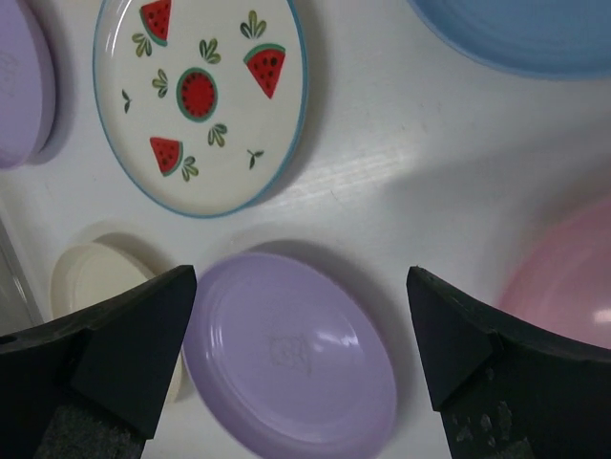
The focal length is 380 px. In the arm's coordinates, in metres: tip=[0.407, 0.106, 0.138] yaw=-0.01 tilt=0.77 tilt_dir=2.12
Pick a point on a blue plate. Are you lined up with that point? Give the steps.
Blue plate: pixel (535, 32)
Going straight down, the gripper lands at: (388, 217)
Offset right in the image ≈ 0.075 m
Offset up in the image ≈ 0.106 m
Image right, in the arm's axes = (cos(yaw), sin(yaw)) = (cos(-0.01), sin(-0.01)) = (1.000, -0.010)
Image up, in the arm's axes = (-sin(yaw), cos(yaw)) = (0.010, 1.000)
Move = offset right × image right + offset up × image up = 0.075 × (1.000, -0.010) + 0.106 × (0.010, 1.000) = (0.076, 0.105) m
Target = tip + move = (0.407, 0.106) + (0.076, 0.105) = (0.483, 0.211) m
Distance to move = √(0.076² + 0.105²) = 0.130 m
Lined up (within 0.02 m)? 0.130 ≥ 0.02, so no
